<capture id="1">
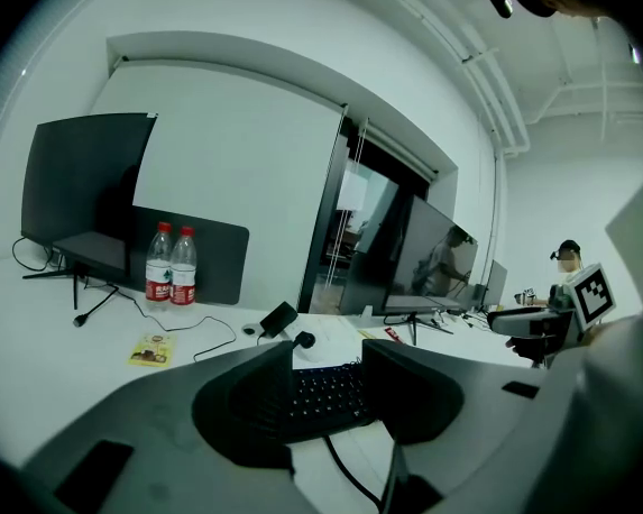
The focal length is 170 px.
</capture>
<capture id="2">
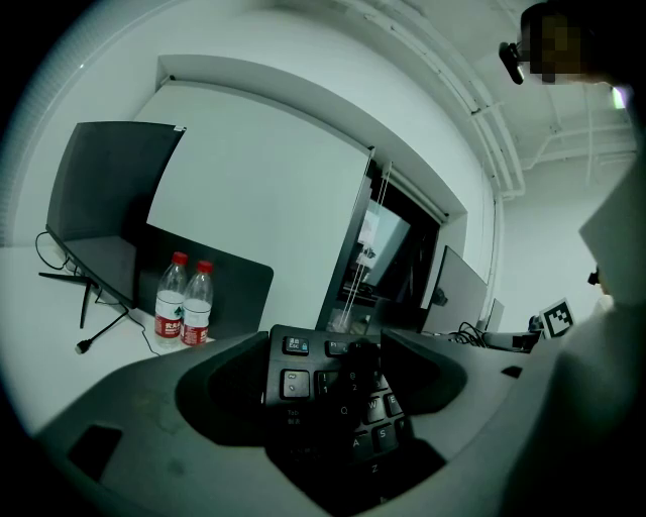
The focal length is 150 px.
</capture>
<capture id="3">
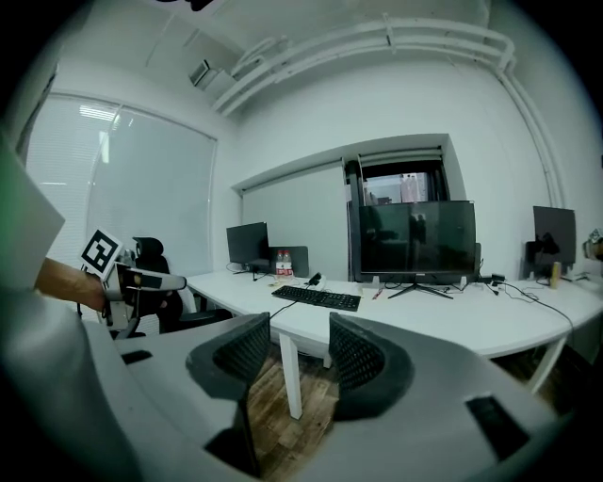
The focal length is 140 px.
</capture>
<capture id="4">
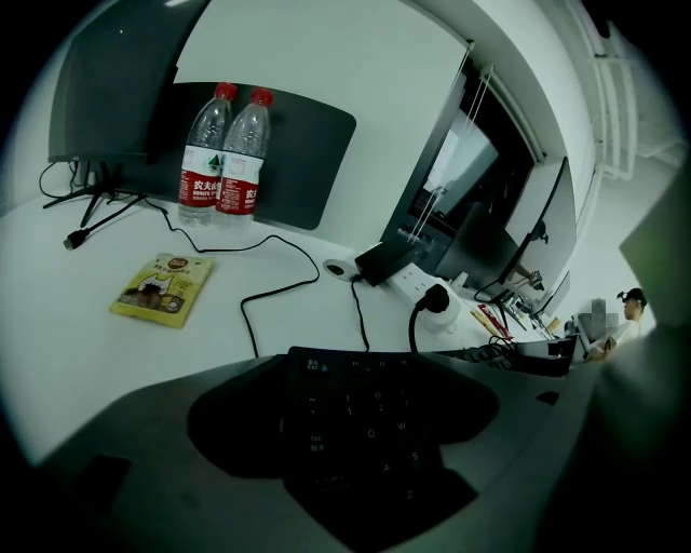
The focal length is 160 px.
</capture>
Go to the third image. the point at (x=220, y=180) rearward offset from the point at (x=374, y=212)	788mm
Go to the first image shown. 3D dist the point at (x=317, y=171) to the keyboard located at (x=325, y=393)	764mm
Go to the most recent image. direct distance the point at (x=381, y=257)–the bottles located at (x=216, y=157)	288mm
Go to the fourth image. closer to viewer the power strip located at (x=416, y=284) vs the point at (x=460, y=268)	the power strip located at (x=416, y=284)
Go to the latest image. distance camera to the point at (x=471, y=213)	351mm
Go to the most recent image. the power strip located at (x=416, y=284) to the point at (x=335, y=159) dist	258mm
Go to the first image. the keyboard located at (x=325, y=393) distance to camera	229mm
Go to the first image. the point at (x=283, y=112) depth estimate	595mm
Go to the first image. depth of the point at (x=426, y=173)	1032mm
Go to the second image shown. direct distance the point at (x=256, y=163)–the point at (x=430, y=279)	1314mm
